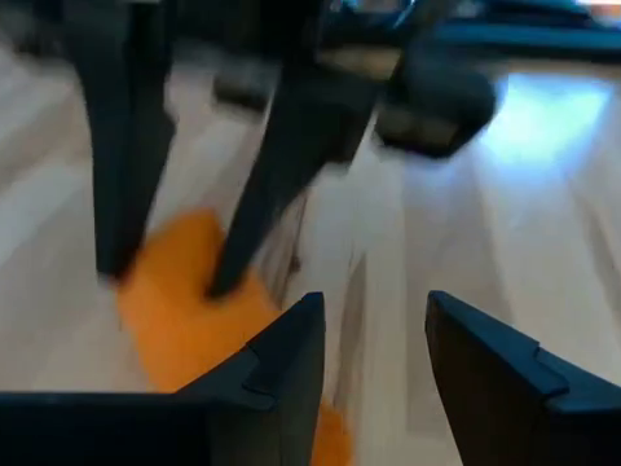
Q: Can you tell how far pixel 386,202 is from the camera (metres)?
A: Approximately 0.235 m.
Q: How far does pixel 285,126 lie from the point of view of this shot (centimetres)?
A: Approximately 13.9 cm.
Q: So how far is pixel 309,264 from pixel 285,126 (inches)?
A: Approximately 3.1 in.
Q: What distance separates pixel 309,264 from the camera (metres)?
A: Approximately 0.198 m.
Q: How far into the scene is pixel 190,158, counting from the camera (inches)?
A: Approximately 10.5 in.
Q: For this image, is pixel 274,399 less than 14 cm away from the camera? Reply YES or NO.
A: YES.
